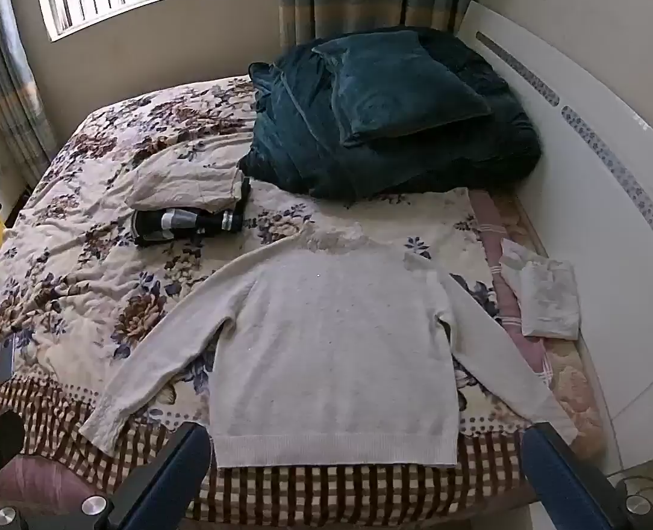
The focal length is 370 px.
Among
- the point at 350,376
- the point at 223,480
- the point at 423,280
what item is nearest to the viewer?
the point at 223,480

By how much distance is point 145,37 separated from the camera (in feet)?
5.248

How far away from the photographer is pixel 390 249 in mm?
947

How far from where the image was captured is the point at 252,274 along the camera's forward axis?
0.917 m

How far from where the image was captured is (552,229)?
0.935 m

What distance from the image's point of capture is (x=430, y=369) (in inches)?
28.75

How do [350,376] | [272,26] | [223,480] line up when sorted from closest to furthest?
[223,480]
[350,376]
[272,26]

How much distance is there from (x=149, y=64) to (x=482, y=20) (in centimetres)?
177.2

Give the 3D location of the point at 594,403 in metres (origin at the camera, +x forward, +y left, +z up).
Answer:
(0.671, -0.647, -0.324)

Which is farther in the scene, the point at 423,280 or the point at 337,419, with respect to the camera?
the point at 423,280

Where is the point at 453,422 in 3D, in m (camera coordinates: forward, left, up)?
(0.650, -0.249, -0.310)

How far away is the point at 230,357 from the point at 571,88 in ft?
3.885

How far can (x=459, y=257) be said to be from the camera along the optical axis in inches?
37.08

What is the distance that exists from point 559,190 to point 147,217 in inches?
46.43

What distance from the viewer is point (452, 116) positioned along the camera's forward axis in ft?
3.074

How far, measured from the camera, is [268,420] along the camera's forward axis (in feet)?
2.174

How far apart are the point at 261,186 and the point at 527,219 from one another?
2.792ft

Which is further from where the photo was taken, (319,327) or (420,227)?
(420,227)

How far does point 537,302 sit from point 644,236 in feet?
1.100

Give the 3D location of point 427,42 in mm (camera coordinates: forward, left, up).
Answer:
(1267, -373, 928)

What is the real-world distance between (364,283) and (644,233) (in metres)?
0.690

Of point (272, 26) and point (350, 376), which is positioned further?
point (272, 26)

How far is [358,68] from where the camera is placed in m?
1.125
